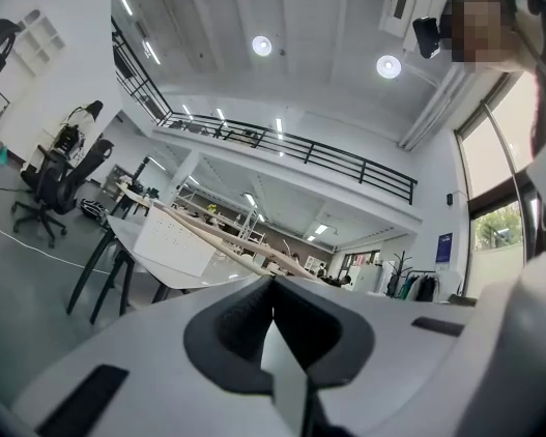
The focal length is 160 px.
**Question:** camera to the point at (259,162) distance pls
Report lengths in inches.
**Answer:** 126.1 in

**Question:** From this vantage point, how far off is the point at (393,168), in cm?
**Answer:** 336.0 cm

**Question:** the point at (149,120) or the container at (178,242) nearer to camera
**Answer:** The container at (178,242)

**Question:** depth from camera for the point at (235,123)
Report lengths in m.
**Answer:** 3.822 m

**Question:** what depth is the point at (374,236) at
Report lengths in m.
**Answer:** 4.251 m

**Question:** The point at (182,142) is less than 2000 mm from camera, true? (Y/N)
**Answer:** N

